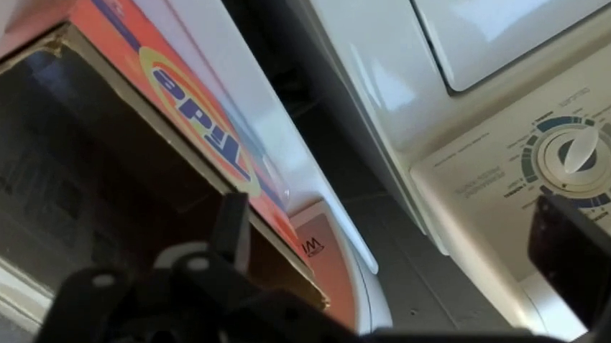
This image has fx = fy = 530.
The distance from the camera to pixel x=325, y=128 minus the distance to pixel x=12, y=278 comes out to 77.1 cm.
Ranking pixel x=120, y=67 and pixel x=501, y=102 by depth, the farther comes out as pixel x=501, y=102.
From the lens, pixel x=198, y=52 is about 45.0 cm away.
Pixel x=1, y=190 is at a depth of 28.8 cm.
The camera is separated from pixel x=52, y=268 by 28.6 cm.
The distance from pixel x=198, y=52 to pixel x=12, y=278 is 24.6 cm.
